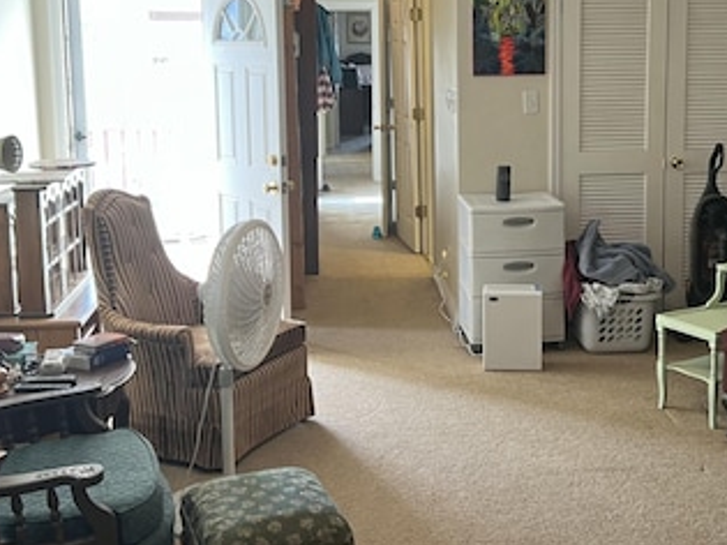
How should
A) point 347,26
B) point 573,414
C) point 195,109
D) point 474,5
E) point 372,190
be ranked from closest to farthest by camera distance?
point 573,414 → point 474,5 → point 195,109 → point 372,190 → point 347,26

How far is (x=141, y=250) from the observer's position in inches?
174

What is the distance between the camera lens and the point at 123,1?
761 centimetres

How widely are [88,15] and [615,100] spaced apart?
360 centimetres

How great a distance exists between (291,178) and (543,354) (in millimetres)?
1678

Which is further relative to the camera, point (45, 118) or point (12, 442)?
point (45, 118)

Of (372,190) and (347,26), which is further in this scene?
(347,26)

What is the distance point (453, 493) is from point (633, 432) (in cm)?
93

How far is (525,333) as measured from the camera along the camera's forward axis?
17.3 feet

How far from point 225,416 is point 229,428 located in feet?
0.13

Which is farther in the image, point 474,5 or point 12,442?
point 474,5

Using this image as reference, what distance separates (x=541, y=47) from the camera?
568 centimetres

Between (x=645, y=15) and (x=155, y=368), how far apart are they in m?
3.18

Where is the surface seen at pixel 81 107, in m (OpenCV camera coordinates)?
(-1.49, -0.89, 6.03)

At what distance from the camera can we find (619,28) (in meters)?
5.69

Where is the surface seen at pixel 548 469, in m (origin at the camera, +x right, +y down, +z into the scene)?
(0.69, 0.74, 4.12)

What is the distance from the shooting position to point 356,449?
4418mm

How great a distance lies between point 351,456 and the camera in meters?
4.35

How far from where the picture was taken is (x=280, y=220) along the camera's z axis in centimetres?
564

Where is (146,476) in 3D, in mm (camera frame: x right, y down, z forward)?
(-606, 574, 3233)

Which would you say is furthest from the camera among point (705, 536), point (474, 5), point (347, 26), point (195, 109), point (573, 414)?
point (347, 26)

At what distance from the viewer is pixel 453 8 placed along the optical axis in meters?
5.73

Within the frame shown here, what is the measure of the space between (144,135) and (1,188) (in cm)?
309
